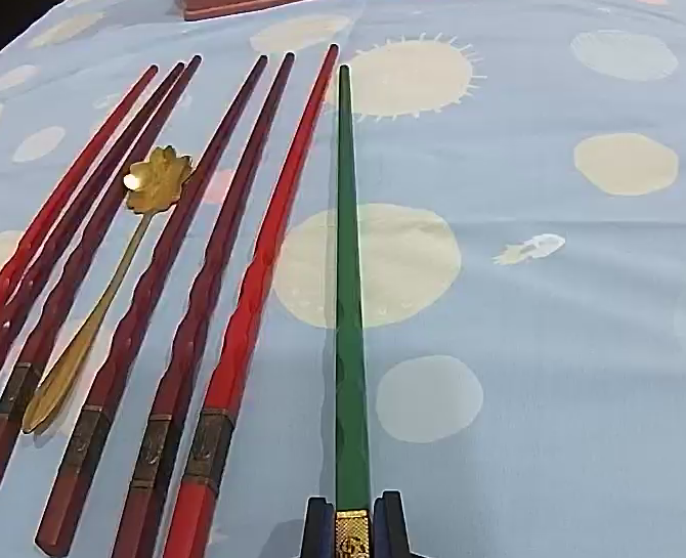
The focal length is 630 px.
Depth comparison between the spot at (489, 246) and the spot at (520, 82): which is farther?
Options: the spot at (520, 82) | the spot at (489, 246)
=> the spot at (520, 82)
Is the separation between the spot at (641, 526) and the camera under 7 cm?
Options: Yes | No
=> No
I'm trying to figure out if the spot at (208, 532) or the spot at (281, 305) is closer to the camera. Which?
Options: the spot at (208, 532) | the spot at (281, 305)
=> the spot at (208, 532)
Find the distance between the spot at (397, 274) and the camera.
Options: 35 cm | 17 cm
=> 17 cm
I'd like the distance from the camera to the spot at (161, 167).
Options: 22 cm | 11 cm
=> 22 cm
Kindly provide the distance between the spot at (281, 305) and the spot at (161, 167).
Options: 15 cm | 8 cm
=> 8 cm
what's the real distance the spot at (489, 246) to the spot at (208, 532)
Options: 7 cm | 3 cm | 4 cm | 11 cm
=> 11 cm
